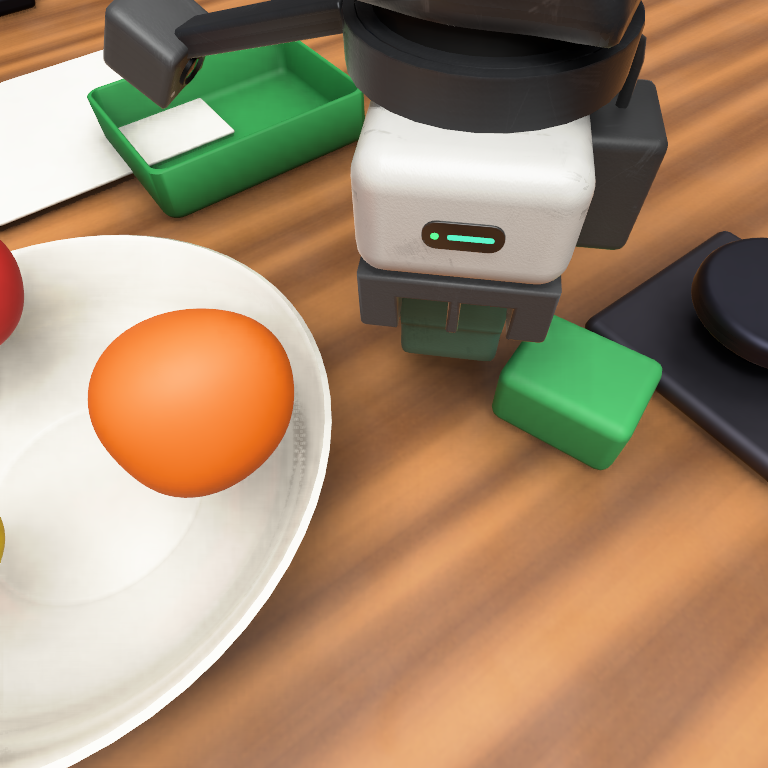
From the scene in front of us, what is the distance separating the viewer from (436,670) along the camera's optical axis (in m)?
0.175

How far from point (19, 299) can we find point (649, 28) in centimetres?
45.1

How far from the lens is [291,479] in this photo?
0.187 m

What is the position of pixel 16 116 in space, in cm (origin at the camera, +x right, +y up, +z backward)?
(-23.1, 16.8, -35.0)

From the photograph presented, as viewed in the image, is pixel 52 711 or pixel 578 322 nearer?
pixel 52 711

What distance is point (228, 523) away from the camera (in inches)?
7.49

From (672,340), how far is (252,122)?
0.892ft

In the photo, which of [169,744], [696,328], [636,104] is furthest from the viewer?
[696,328]

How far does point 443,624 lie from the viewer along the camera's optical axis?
18.2cm

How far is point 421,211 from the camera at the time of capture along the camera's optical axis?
0.124 metres

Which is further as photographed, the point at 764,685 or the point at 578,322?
the point at 578,322

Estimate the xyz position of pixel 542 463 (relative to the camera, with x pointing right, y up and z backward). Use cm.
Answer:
(6.1, -3.0, -21.4)

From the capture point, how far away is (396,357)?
244 mm

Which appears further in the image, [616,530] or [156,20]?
[616,530]

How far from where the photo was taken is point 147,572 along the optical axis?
0.187 m

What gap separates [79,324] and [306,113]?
0.163 meters

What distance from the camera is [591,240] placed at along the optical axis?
0.163 meters

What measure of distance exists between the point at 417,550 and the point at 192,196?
0.707 feet

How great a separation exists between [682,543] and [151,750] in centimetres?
18.3

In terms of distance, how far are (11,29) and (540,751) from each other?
0.573m

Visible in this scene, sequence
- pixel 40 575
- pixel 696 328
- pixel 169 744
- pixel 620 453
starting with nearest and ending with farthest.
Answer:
pixel 169 744, pixel 40 575, pixel 620 453, pixel 696 328

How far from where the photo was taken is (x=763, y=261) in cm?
22.1

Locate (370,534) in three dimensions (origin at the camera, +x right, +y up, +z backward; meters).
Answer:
(-0.005, -0.054, -0.200)
